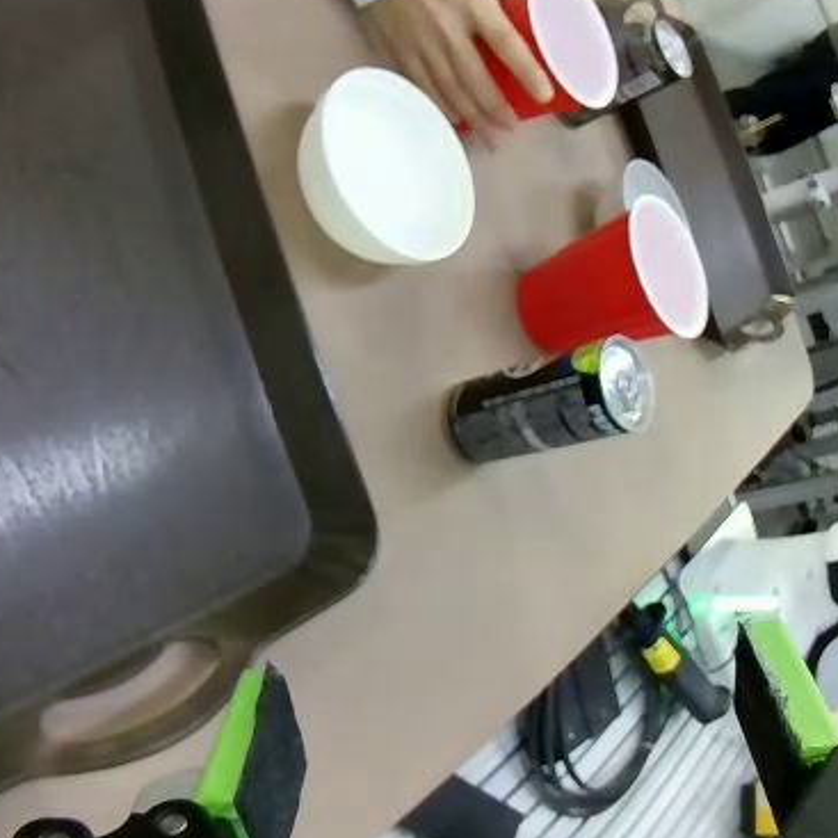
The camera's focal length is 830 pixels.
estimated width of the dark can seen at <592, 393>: 5 cm
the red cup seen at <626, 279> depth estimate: 47 cm
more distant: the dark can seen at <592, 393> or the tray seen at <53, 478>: The dark can
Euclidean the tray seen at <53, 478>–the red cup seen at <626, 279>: 32 cm
